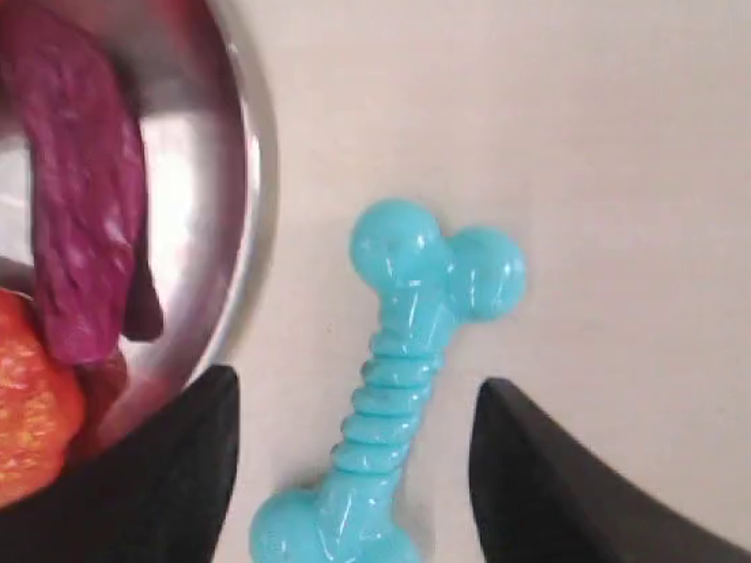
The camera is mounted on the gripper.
If the image were displayed upside down on a monitor, which of the turquoise bone or the purple sweet potato would a viewer see further up the screen?
Answer:
The turquoise bone.
In the camera's view, which way would the purple sweet potato need to slide to line up with the turquoise bone: left or right?
Answer:
Right.
Pushing the purple sweet potato leftward: does that bring it nearer the image centre?
Answer:
No.
Between saying the silver plate at 242,157 is on the photo's right and saying it is on the photo's left, which is the mistake, the first or the second?
Answer:
The first.
